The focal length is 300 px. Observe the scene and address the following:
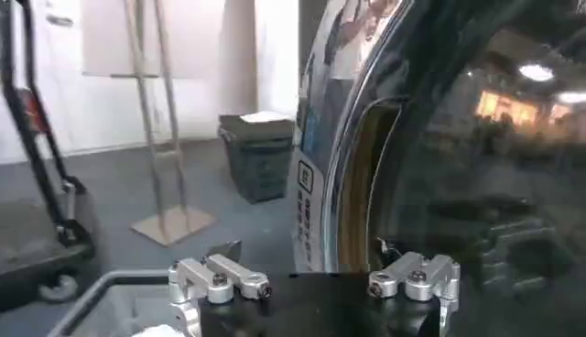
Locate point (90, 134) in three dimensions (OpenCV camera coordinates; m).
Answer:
(-1.882, -0.365, 2.741)

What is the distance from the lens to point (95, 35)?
1040mm

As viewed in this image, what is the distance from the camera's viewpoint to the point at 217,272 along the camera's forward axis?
151 millimetres

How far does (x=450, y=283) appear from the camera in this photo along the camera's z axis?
0.140 m

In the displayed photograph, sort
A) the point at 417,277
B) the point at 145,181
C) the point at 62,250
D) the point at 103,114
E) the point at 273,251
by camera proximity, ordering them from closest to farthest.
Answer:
the point at 417,277, the point at 62,250, the point at 273,251, the point at 145,181, the point at 103,114

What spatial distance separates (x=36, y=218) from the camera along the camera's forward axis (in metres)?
1.021

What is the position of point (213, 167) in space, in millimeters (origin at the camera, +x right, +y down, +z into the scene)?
(-622, -53, 2282)

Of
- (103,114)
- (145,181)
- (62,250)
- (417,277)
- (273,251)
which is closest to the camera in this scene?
(417,277)

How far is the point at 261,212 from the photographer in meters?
1.518

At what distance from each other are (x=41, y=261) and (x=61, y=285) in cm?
11.7

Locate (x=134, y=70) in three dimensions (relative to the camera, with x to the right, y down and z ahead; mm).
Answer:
(-613, -389, 1135)

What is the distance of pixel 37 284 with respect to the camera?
2.800 ft

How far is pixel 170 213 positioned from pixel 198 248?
1.178 ft

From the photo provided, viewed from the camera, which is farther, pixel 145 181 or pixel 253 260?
pixel 145 181

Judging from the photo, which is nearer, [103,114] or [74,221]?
[74,221]

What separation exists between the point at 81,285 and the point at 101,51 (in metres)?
0.787

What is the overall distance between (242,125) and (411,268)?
1.461 meters

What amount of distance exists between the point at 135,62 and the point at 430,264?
4.146 feet

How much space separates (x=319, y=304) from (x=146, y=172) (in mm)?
2342

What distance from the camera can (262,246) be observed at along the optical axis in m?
1.221

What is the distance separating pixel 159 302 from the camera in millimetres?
683

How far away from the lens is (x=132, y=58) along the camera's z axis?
3.685 ft

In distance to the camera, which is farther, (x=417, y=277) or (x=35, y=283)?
(x=35, y=283)
